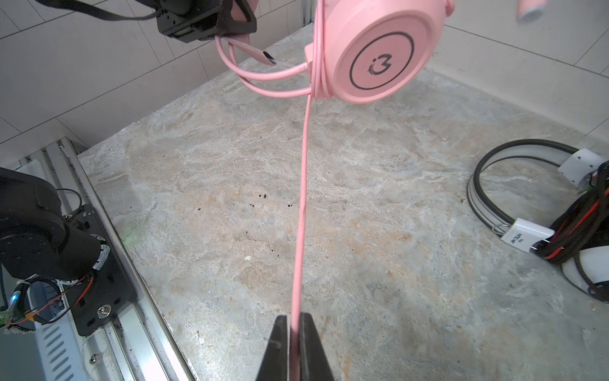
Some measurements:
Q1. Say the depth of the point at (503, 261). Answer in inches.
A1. 11.7

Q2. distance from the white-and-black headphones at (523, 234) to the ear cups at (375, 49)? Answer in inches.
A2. 11.5

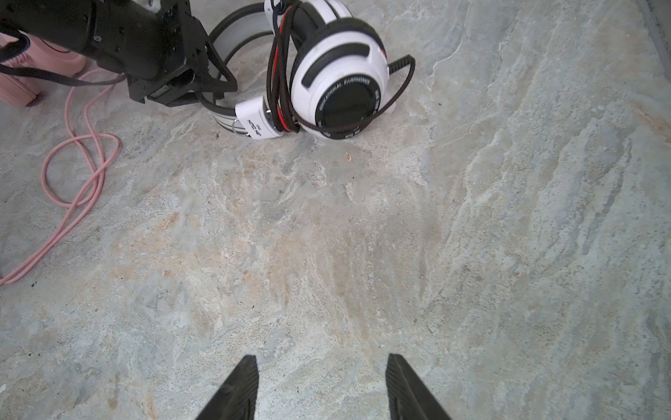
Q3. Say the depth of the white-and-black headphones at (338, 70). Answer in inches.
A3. 8.5

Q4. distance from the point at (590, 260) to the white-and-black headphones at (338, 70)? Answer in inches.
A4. 10.8

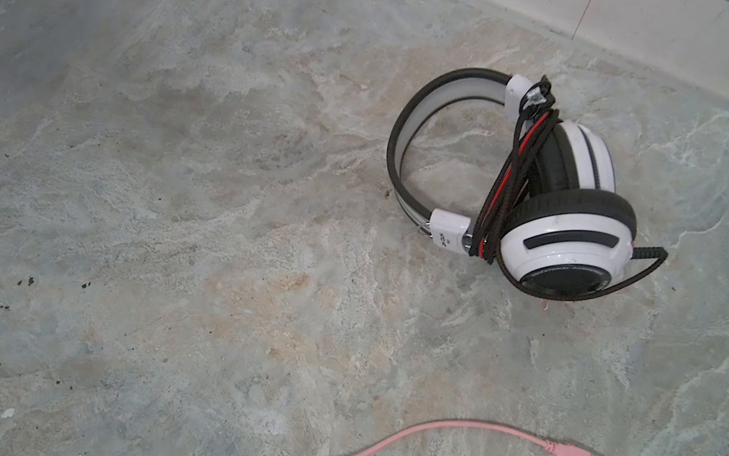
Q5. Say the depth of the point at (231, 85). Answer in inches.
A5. 17.6

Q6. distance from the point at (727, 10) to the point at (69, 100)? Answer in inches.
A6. 27.1

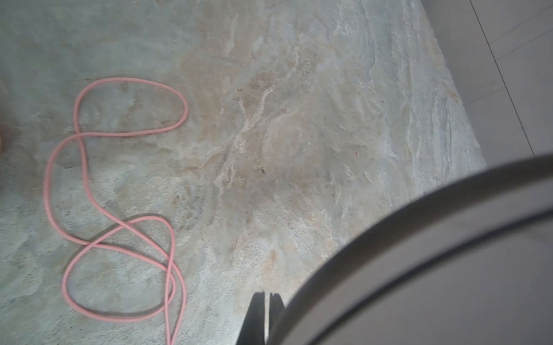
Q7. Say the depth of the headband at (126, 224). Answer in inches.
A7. 8.7

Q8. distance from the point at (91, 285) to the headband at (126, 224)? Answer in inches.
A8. 2.8

